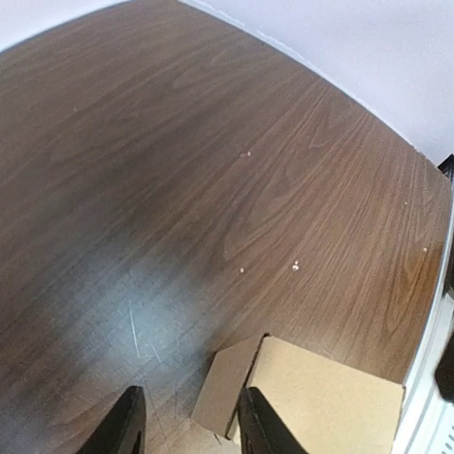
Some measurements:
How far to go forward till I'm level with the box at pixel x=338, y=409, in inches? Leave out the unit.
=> 0.9
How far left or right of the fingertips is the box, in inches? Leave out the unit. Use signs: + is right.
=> +2.9
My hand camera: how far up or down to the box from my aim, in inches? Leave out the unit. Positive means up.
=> -1.9
